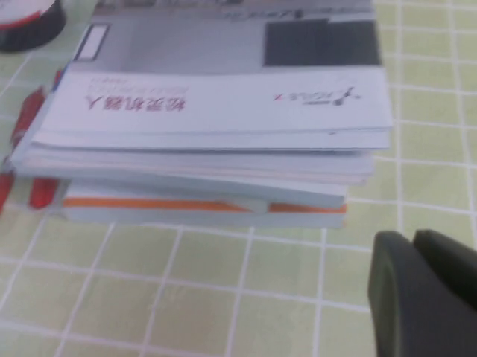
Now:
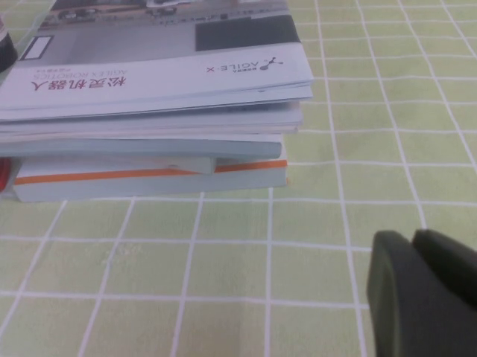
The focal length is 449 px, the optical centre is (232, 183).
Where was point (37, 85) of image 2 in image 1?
[92, 102]
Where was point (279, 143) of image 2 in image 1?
[343, 197]
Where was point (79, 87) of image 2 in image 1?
[136, 108]
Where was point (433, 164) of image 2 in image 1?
out of view
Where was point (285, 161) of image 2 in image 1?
[344, 206]
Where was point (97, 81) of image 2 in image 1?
[155, 101]
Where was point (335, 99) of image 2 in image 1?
[402, 117]
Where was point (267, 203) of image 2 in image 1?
[319, 248]
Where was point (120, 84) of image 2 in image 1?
[179, 108]
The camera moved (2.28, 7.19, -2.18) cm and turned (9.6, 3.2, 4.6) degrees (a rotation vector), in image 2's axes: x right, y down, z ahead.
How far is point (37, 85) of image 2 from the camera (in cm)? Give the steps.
Same point in image 1: (92, 102)
Lens distortion: small
Corrected for the turn = (92, 102) rotated by (-9.6, -3.2, -4.6) degrees = (63, 190)
Parallax in y = 190 - 85 = 105 px
Pixels from centre = 190 - 183 = 7 px
Depth = (focal length * move down - pixels from centre * move ahead) / parallax = (449 * 7.19 - 7 * (-2.18)) / 105 = (3228.31 - (-15.26)) / 105 = 3243.57 / 105 = 30.9 cm
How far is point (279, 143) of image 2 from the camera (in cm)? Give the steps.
Same point in image 1: (343, 197)
Lens distortion: small
Corrected for the turn = (343, 197) rotated by (-9.6, -3.2, -4.6) degrees = (322, 265)
Parallax in y = 265 - 143 = 122 px
Pixels from centre = 265 - 183 = 82 px
Depth = (focal length * move down - pixels from centre * move ahead) / parallax = (449 * 7.19 - 82 * (-2.18)) / 122 = (3228.31 - (-178.76)) / 122 = 3407.07 / 122 = 27.9 cm
